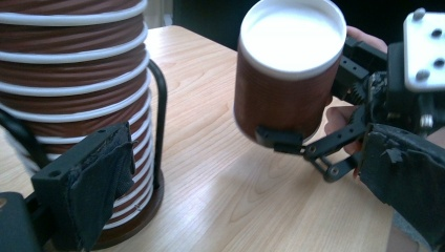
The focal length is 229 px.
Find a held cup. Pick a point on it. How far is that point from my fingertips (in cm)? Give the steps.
Where the fingertips would meet: pixel (241, 141), depth ≈ 11.4 cm
Held cup: pixel (286, 67), depth ≈ 14.3 cm
Forward = object depth - fingertip depth = 14.3 - 11.4 = 2.9 cm
Right of the fingertips ≈ 3.0 cm
Down from the fingertips ≈ -4.4 cm
Distance = √(forward² + right² + down²) = √(2.9² + 3.0² + (-4.4)²) = 6.1 cm
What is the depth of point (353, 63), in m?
0.196
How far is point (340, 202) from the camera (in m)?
0.252
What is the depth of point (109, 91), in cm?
11.7
